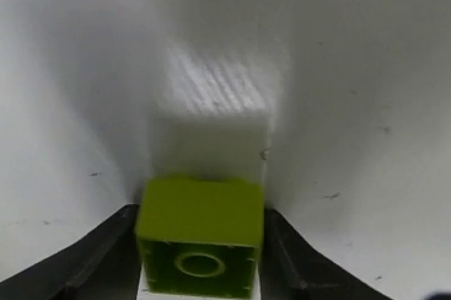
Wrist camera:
[INFO] the lime-green plastic brick span across: 3 cm
